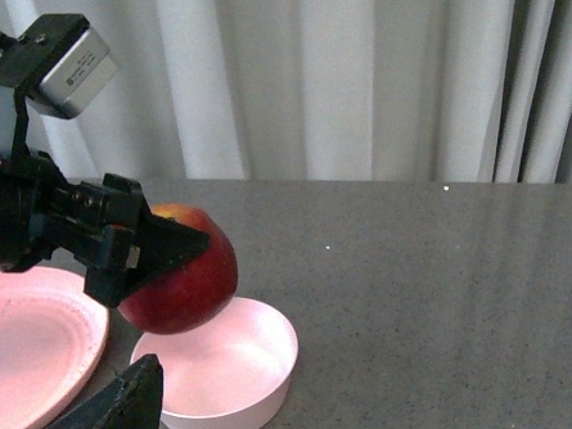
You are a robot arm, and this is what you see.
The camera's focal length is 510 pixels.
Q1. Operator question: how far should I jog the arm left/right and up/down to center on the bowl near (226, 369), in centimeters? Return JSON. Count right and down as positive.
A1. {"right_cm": -9.6, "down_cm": 22.5}

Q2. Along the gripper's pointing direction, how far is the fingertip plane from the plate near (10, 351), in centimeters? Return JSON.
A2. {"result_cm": 26.2}

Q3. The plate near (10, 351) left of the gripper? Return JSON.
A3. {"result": true}

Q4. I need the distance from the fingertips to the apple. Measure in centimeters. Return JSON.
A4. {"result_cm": 24.9}

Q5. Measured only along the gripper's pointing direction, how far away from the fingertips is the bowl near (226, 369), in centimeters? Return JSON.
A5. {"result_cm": 24.3}

